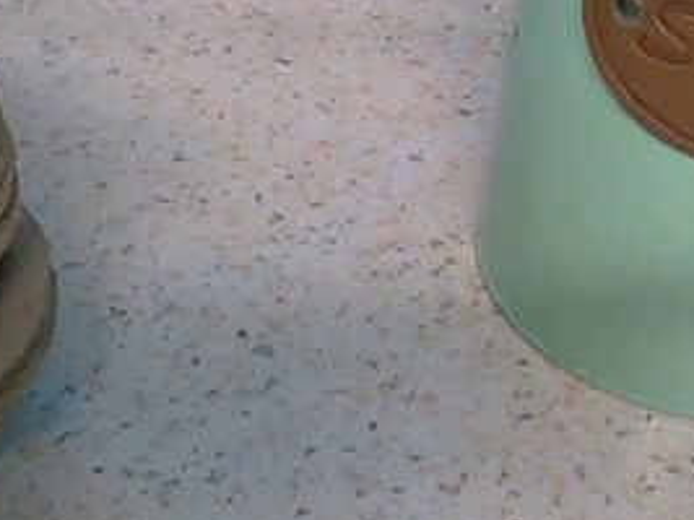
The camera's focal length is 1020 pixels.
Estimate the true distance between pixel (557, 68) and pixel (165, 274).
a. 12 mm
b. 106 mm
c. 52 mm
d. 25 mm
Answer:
b. 106 mm
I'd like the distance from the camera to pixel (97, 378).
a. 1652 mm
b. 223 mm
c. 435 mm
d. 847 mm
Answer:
b. 223 mm
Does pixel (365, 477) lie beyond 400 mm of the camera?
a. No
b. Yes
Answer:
a. No
